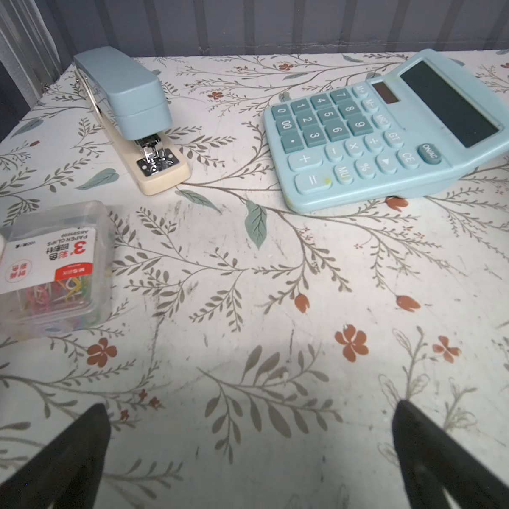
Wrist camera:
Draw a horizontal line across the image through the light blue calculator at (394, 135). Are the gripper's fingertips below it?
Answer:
Yes.
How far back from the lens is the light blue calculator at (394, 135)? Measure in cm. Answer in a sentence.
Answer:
The z-distance from the camera to the light blue calculator at (394, 135) is 19.9 cm.
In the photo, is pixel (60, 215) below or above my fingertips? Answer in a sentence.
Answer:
Pixel (60, 215) appears above the fingertips in the photo.
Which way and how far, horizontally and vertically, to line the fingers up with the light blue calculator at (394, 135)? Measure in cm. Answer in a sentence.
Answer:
Getting the TCP in line with the light blue calculator at (394, 135) takes 10.2 cm to the right and 6.8 cm up.
